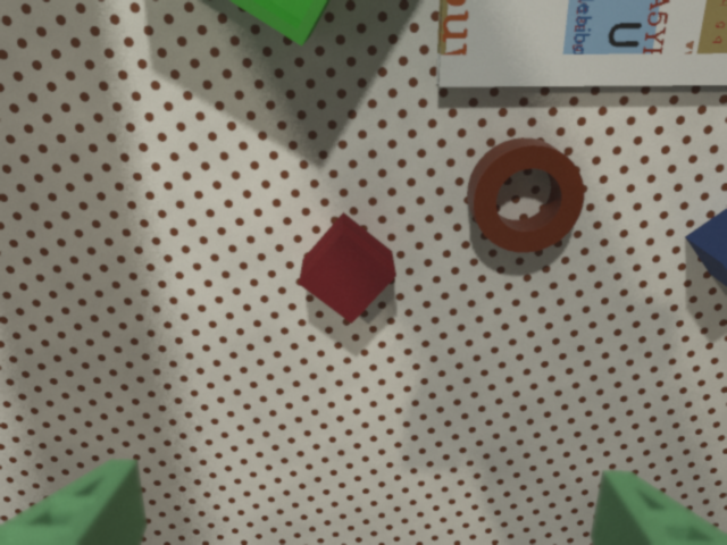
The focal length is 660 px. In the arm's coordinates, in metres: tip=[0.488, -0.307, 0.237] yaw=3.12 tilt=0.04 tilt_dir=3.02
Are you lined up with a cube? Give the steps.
Cube: at (347, 268)
Going straight down, the gripper lands at: (353, 148)
Offset right in the picture ≈ -0.003 m
Offset up in the picture ≈ -0.051 m
Picture right, in the arm's axes = (cos(yaw), sin(yaw)) = (cos(3.12), sin(3.12)) = (-1.000, 0.022)
Picture up, in the arm's axes = (-sin(yaw), cos(yaw)) = (-0.022, -1.000)
Move = offset right × picture right + offset up × picture up = -0.003 × (-1.000, 0.022) + (-0.051) × (-0.022, -1.000) = (0.004, 0.051) m
Target = tip + move = (0.488, -0.307) + (0.004, 0.051) = (0.492, -0.256) m
Length of the move = √(0.004² + 0.051²) = 0.051 m
Lined up (within 0.02 m)? 0.051 ≥ 0.02, so no
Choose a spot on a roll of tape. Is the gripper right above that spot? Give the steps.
Roll of tape: at (548, 217)
Going straight down, the gripper lands at: (353, 148)
Offset right in the picture ≈ 0.098 m
Offset up in the picture ≈ -0.031 m
Picture right, in the arm's axes = (cos(yaw), sin(yaw)) = (cos(3.12), sin(3.12)) = (-1.000, 0.022)
Picture up, in the arm's axes = (-sin(yaw), cos(yaw)) = (-0.022, -1.000)
Move = offset right × picture right + offset up × picture up = 0.098 × (-1.000, 0.022) + (-0.031) × (-0.022, -1.000) = (-0.097, 0.033) m
Target = tip + move = (0.488, -0.307) + (-0.097, 0.033) = (0.391, -0.274) m
Length of the move = √((-0.097)² + 0.033²) = 0.102 m
Lined up (within 0.02 m)? 0.102 ≥ 0.02, so no
